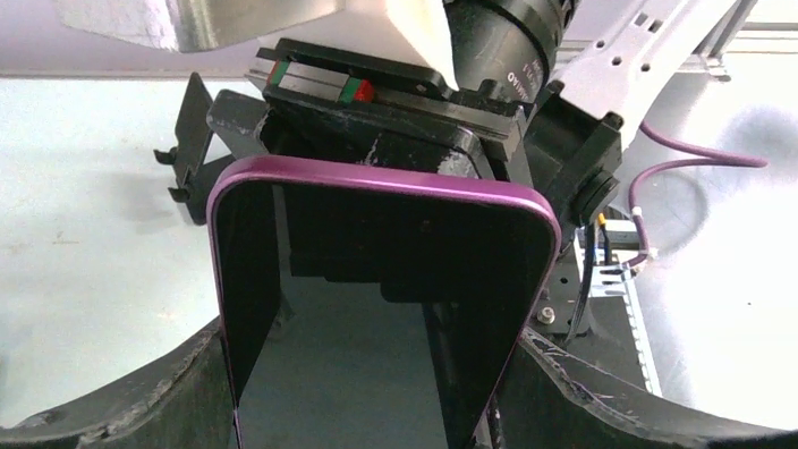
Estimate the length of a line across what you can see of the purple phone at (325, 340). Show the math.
Real span ~ 6.8 cm
Edges: (223, 329), (507, 360)
Span in pixels = sqrt((507 - 223)**2 + (360 - 329)**2) = 286 px
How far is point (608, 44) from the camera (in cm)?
32.5
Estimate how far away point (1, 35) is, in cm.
64.4
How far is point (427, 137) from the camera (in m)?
0.107
